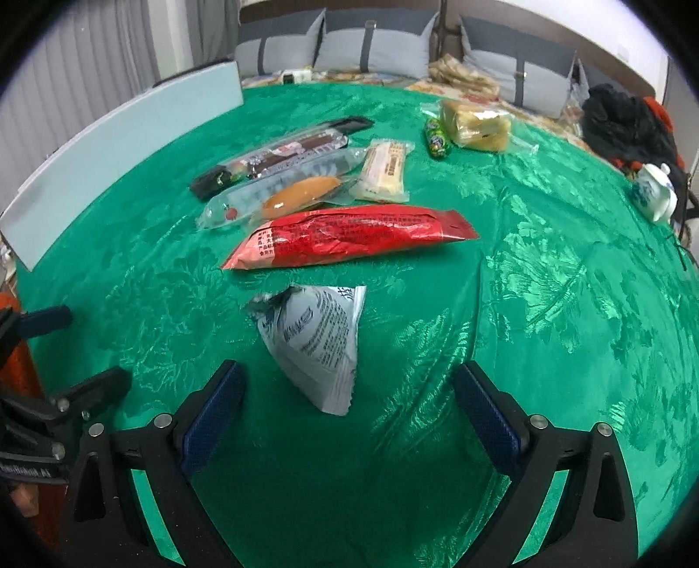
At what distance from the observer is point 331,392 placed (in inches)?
4.06

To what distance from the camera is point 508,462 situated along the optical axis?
5.7 cm

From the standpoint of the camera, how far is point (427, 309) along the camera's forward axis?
0.133 m

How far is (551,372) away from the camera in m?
0.107

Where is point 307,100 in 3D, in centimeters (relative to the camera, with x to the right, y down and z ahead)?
(-6.8, -33.3, 38.7)

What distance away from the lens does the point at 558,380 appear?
10.4 cm

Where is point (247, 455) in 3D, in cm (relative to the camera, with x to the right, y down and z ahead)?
(-4.1, 6.9, 9.2)

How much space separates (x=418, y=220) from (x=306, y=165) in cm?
10.5

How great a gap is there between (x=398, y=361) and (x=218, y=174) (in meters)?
0.210

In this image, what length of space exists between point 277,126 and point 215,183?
0.545 feet

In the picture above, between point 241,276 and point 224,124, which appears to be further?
point 224,124

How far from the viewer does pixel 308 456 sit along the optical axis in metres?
0.093

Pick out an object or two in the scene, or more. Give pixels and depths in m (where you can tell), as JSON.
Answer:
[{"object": "white teapot", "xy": [655, 192]}, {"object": "grey triangular packet", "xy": [317, 345], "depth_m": 0.093}, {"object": "cake packet", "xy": [476, 125], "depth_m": 0.226}]

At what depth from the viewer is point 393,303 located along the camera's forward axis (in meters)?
0.136

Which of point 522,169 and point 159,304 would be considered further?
point 522,169

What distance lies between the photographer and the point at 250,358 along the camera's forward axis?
0.392 feet

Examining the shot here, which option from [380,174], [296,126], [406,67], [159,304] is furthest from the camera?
[406,67]

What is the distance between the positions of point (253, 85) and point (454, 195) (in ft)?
4.043
